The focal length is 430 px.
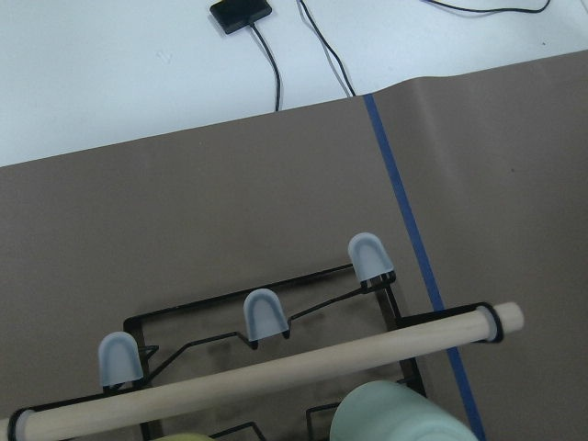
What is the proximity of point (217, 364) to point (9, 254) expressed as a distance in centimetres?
21.5

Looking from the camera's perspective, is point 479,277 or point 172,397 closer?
point 172,397

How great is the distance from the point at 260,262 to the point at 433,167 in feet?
0.63

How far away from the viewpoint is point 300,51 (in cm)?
57.5

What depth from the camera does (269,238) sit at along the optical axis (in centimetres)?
39.6

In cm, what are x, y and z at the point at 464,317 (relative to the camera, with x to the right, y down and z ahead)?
(8.2, 4.6, 20.5)

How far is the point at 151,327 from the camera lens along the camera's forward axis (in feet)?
1.21

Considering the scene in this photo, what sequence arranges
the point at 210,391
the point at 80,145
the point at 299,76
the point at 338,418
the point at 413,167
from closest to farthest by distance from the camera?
1. the point at 210,391
2. the point at 338,418
3. the point at 413,167
4. the point at 80,145
5. the point at 299,76

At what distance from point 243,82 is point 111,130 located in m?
0.18

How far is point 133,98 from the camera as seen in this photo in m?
0.55

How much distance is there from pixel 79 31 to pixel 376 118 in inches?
16.80

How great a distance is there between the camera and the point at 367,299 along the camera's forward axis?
376 millimetres

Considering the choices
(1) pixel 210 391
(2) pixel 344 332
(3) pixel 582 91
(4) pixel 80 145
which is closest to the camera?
(1) pixel 210 391

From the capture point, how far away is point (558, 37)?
0.59 m

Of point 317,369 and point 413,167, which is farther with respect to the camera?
point 413,167

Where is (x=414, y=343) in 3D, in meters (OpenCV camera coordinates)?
(0.056, 0.056, 0.199)

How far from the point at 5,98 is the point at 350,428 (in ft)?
1.85

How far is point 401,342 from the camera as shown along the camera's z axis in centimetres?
19.9

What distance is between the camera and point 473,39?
59.0 centimetres

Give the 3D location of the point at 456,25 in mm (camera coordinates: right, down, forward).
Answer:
(227, -276, 596)

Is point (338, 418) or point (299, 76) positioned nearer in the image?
point (338, 418)

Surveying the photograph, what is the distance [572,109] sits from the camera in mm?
443

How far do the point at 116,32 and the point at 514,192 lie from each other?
0.53 m
